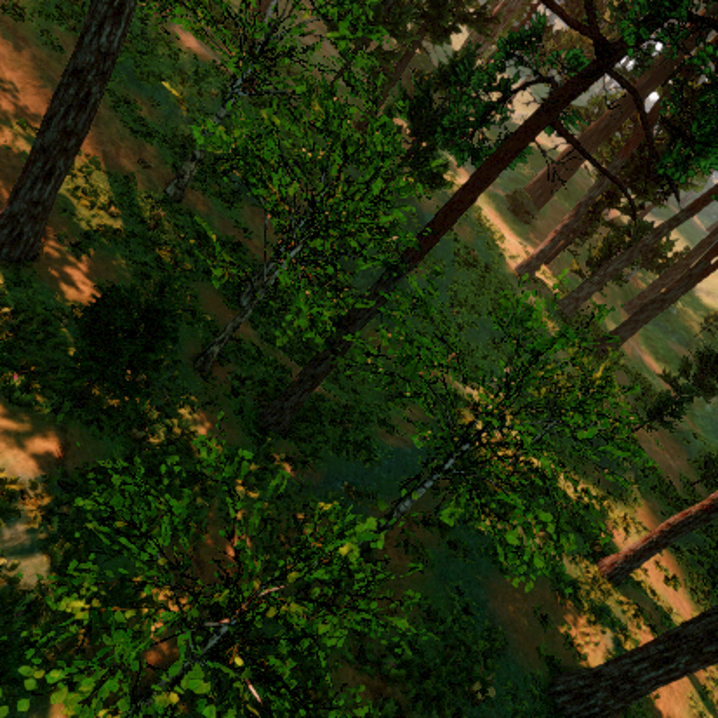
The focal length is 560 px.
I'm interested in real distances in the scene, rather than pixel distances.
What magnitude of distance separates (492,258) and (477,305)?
15.5ft

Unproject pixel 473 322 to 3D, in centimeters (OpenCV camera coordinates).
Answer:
(575, -172, 2732)

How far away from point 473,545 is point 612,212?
59.5 meters

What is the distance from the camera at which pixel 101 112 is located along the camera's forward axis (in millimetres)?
20069

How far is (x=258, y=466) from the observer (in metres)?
13.2

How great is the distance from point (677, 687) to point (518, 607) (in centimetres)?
543

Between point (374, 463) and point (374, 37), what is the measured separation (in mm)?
13733

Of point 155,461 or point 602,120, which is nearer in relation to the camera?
point 155,461

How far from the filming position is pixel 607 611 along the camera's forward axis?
1567 centimetres

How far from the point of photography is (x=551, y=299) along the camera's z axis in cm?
3056

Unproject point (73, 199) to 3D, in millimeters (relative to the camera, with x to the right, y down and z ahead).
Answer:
(-7809, -4348, 16290)

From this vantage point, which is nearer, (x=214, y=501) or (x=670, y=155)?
(x=670, y=155)

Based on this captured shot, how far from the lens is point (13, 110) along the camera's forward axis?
17.0 m

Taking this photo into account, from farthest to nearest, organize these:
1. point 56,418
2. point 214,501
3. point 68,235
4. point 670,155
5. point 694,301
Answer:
point 694,301
point 68,235
point 214,501
point 56,418
point 670,155

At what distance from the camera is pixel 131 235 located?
16810 mm

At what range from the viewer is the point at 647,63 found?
26.0 m

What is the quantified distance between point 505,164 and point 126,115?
15.1m

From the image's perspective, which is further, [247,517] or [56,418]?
[247,517]

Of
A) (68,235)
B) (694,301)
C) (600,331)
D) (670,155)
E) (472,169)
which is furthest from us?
(694,301)

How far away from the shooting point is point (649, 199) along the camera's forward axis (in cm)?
3326

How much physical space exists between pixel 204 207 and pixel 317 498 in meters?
12.0

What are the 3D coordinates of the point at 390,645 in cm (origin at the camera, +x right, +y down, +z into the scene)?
(69, 615, 1147)

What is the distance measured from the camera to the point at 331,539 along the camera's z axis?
6010 millimetres
